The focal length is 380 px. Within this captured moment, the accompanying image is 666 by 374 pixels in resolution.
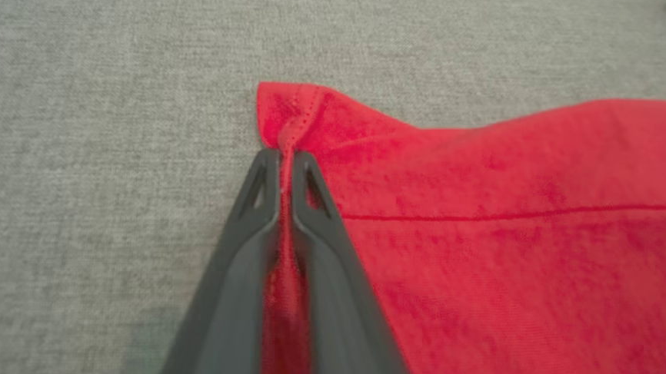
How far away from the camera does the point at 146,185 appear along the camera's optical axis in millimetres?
80

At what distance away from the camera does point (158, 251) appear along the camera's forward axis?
7.6 centimetres

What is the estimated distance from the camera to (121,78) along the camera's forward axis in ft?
0.294

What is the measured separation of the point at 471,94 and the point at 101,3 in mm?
116

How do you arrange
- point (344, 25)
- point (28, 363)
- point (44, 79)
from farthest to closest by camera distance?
point (344, 25), point (44, 79), point (28, 363)

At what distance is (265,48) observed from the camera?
0.105 metres

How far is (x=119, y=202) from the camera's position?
3.05 inches

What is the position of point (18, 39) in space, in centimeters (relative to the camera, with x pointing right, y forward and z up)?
(-8.9, 8.8, 4.1)

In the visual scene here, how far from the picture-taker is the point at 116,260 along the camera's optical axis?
0.240 feet

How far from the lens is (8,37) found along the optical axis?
87 mm

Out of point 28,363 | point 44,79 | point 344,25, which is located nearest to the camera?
point 28,363

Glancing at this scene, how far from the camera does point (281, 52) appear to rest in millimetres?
105

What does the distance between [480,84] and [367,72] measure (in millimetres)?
34

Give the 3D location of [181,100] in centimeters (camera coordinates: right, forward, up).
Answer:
(-3.9, 9.1, 2.2)

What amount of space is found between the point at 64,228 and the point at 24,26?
6.6 centimetres

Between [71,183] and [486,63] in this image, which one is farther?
[486,63]

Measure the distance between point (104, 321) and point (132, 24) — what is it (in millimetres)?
82

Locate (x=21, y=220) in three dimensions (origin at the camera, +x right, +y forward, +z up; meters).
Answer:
(-0.067, 0.071, -0.008)

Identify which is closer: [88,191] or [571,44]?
[88,191]

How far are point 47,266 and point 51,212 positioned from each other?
0.038ft

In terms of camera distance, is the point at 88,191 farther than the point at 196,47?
No

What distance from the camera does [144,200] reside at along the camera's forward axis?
7.9 centimetres

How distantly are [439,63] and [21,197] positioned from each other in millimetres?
117
